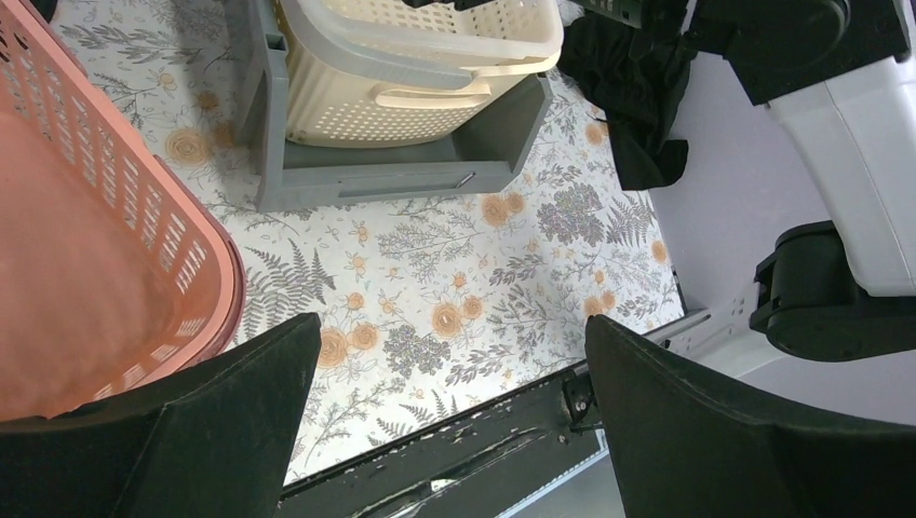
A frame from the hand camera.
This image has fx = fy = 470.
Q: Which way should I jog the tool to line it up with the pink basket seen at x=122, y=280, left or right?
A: left
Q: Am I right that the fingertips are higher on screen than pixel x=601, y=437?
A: yes
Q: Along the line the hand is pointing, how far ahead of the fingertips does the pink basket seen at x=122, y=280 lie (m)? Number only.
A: 0.162
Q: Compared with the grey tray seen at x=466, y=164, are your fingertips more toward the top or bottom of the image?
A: bottom
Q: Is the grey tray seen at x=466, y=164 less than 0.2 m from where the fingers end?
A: no
